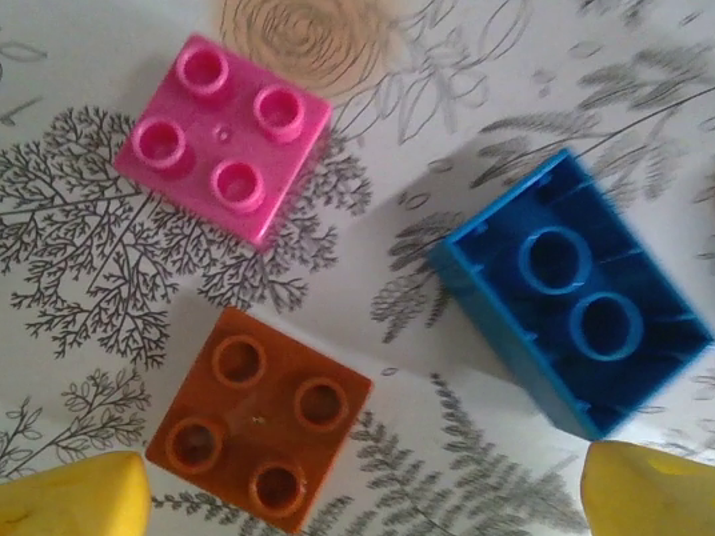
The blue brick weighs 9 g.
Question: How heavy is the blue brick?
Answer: 9 g

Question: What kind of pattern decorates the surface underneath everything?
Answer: It has a botanical pattern of dark, sketch-like leaves, ferns and branches on a pale background.

Question: How far off is the flipped blue brick at (576, 310) from whoever took this picture? Write numbers in words.
Answer: Ten centimetres.

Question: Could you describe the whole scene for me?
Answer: Three toy bricks, one pink, one orange-brown and one blue, are spread out on a pale surface printed with plant drawings. The pink and orange-brown ones sit with their studs up, while the blue one is upside down and shows its hollow inside. Two yellow gripper fingertips poke in at the bottom corners.

Question: The surface at (408, 220) vs the orange brick at (259, 416), which is nearer the lens?
Answer: The orange brick at (259, 416).

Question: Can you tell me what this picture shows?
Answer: It shows a few colourful toy building bricks lying on a plant-patterned surface, with yellow gripper tips at the lower corners.

Question: Roughly how far is the surface at (563, 92) from the surface at (294, 522) in the actual scene? Write numbers in words.
Answer: Eleven centimetres.

Question: What's the depth to the pink brick at (223, 136)? Write numbers in words.
Answer: Ten centimetres.

